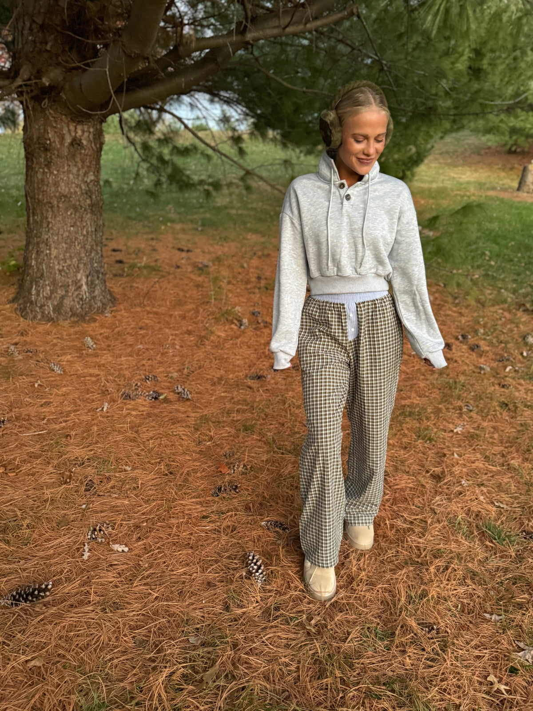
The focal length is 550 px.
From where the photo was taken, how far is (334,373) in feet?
6.54

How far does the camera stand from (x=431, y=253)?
13.9 feet

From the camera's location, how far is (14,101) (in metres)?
4.50

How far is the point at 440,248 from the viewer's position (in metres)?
4.14

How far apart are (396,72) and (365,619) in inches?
173

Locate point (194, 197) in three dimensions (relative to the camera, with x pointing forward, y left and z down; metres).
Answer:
(10.54, 1.39, -3.05)

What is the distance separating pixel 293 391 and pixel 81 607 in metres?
2.06

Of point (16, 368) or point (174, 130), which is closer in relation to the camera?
point (16, 368)

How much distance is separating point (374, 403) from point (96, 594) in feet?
4.30

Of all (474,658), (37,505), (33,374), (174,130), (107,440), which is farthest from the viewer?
(174,130)

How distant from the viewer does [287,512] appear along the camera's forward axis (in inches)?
104

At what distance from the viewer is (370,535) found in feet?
7.95

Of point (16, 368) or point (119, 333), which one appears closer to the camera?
point (16, 368)

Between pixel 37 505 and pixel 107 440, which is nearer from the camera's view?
pixel 37 505

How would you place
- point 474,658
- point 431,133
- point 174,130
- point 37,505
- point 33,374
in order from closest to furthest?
point 474,658
point 37,505
point 33,374
point 174,130
point 431,133

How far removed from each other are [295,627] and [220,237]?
6.24 metres

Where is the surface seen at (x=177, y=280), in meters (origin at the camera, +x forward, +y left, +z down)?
(5.61, 0.92, -0.77)

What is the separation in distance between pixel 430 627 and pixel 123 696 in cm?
112

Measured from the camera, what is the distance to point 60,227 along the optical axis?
14.4 ft

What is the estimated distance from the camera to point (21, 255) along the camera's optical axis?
620 centimetres

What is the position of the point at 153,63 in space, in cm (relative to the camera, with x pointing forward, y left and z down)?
(378, 78, -202)

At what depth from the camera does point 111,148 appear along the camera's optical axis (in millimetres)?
15062

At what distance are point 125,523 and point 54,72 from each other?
3297 mm
